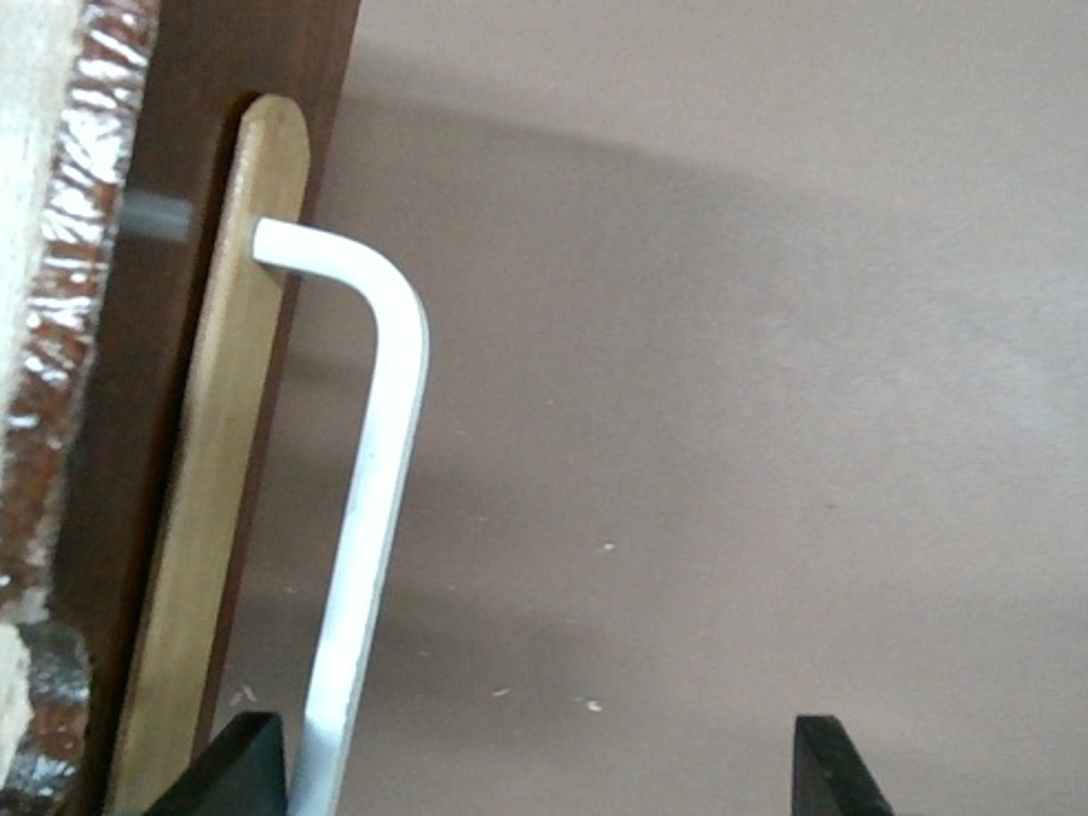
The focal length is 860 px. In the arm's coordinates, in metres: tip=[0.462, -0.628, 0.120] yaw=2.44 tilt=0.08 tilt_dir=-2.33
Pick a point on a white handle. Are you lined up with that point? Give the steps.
White handle: pixel (357, 560)
Where the gripper would land: (564, 612)
Error right in the image ~ -0.029 m
Error up in the image ~ 0.042 m
Image right, in the arm's axes = (cos(yaw), sin(yaw)) = (cos(2.44), sin(2.44)) = (-0.764, 0.645)
Image up, in the arm's axes = (-sin(yaw), cos(yaw)) = (-0.645, -0.764)
Move = error right * image right + error up * image up = -0.029 * (-0.764, 0.645) + 0.042 * (-0.645, -0.764) = (-0.005, -0.051) m
Target = tip + move = (0.462, -0.628) + (-0.005, -0.051) = (0.457, -0.679) m
Distance to move = sqrt((-0.005)**2 + (-0.051)**2) = 0.051 m
Lined up (within 0.02 m)? 0.051 >= 0.02, so no
